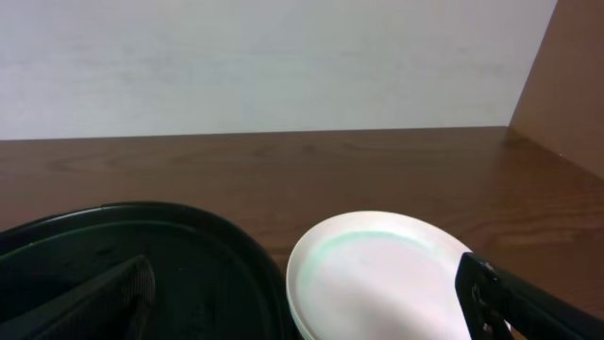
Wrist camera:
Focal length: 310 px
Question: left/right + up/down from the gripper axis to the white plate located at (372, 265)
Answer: 75 millimetres right / 153 millimetres down

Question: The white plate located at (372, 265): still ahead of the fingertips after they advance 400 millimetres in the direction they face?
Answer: No

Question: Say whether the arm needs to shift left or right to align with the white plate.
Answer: Right

